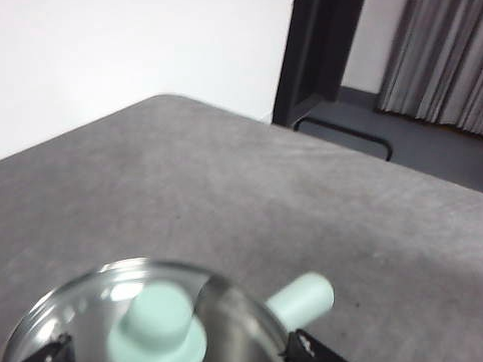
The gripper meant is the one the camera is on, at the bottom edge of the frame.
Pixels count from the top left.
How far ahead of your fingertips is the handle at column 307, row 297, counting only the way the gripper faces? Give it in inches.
~7 inches

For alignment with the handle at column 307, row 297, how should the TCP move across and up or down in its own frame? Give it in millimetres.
right 90 millimetres; down 86 millimetres

